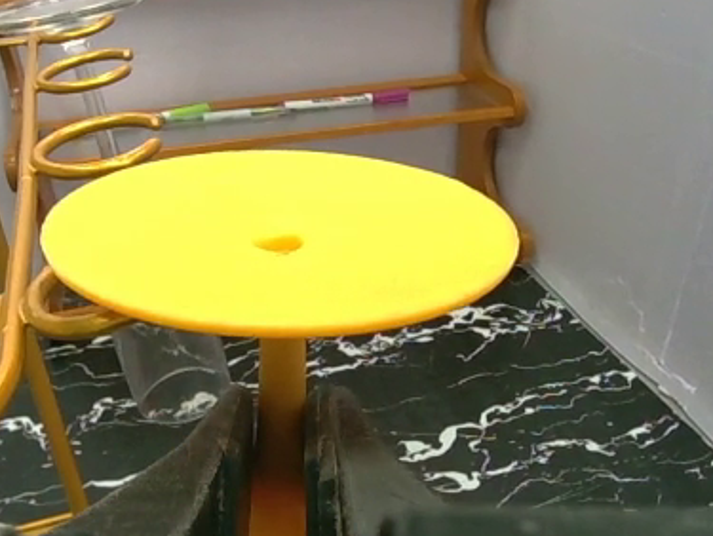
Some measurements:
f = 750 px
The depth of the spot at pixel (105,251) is 113 mm.
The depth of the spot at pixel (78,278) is 105 mm.
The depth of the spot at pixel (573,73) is 677 mm.
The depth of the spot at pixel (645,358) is 620 mm.
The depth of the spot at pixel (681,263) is 577 mm.
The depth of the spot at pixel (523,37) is 742 mm.
